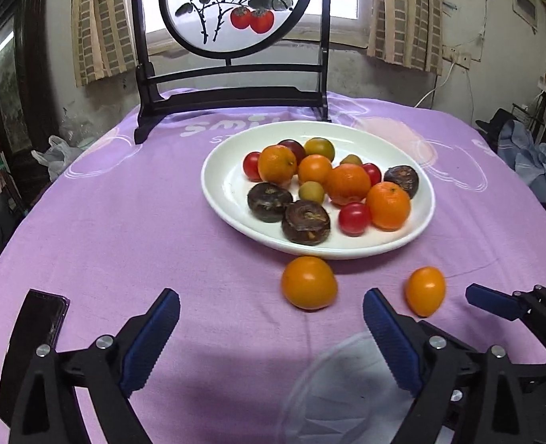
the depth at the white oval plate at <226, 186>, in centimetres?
26 centimetres
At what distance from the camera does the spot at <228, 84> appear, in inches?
37 inches
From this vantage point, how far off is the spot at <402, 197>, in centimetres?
20 centimetres
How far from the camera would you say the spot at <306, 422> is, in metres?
0.11 metres
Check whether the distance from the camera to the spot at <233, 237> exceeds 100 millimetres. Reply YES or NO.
YES
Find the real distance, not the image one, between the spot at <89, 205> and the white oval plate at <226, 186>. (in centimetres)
19 centimetres
